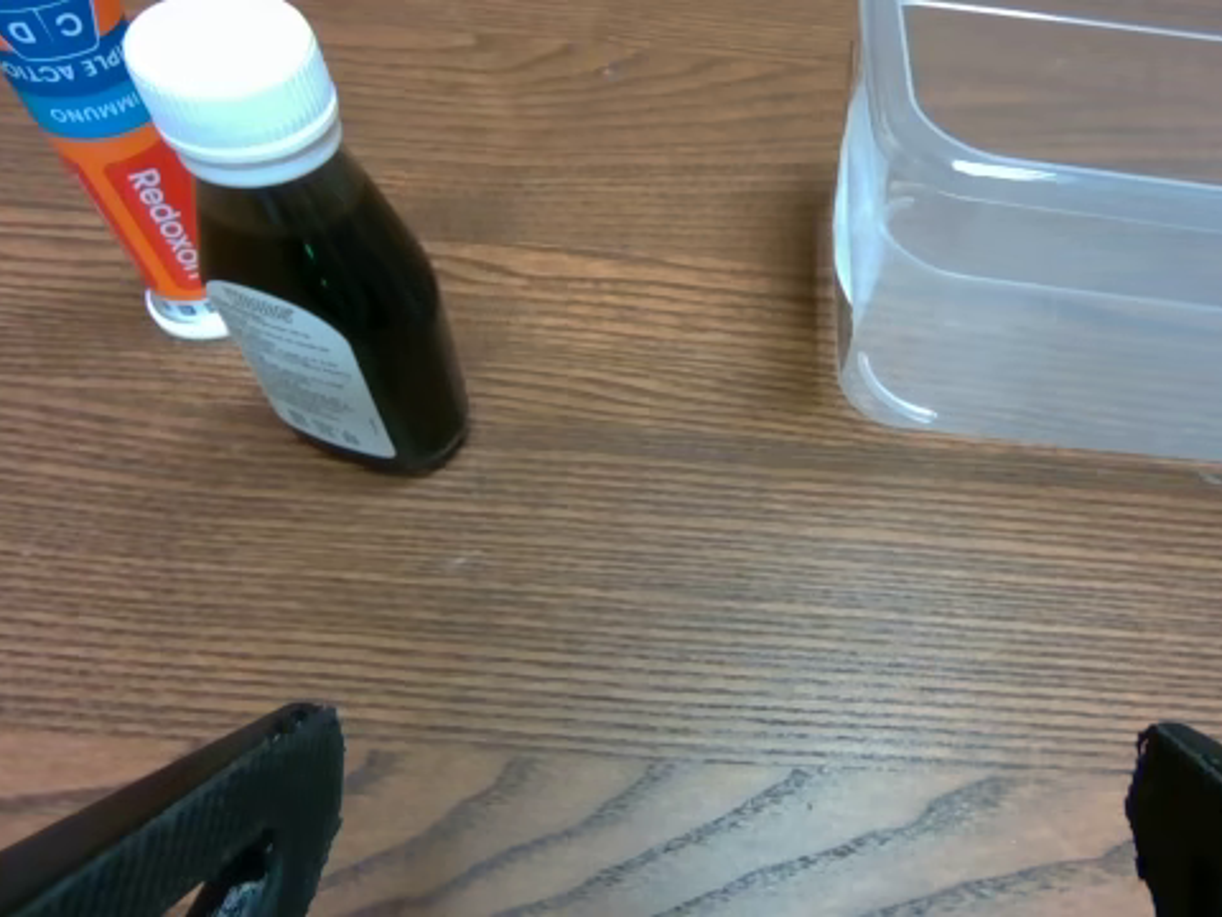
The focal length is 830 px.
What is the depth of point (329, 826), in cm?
9.5
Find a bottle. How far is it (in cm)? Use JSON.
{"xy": [319, 278], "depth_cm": 16.5}
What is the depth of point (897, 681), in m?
0.20
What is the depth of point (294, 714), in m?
0.09
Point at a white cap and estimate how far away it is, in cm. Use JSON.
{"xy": [225, 59], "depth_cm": 13.6}
